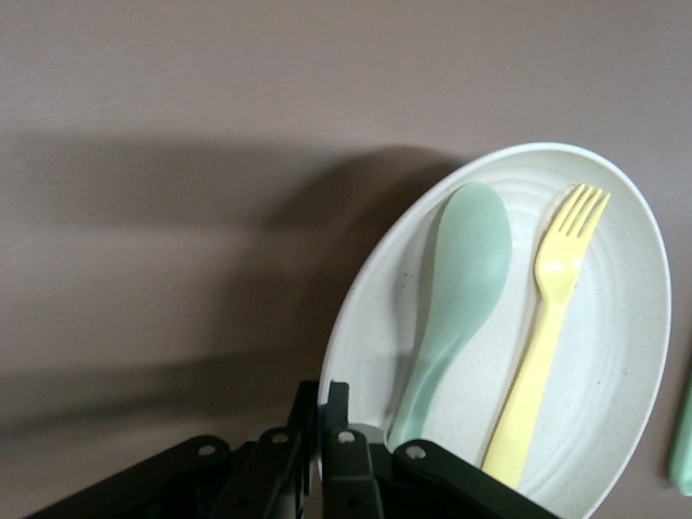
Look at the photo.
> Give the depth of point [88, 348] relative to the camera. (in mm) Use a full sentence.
The range from the camera to point [88, 348] is 145mm.
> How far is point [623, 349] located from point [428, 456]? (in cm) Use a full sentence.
Between point [623, 349] and point [428, 456], the distance is 15.6cm.
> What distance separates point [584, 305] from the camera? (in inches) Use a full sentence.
Relative to the camera, point [584, 305] sits at a depth of 8.1in.
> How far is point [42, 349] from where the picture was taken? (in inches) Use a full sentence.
The distance between the lens and point [42, 349] is 5.5in.
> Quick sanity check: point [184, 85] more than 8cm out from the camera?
yes
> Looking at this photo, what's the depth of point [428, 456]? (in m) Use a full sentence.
Seen from the camera, point [428, 456] lies at a depth of 0.109m.
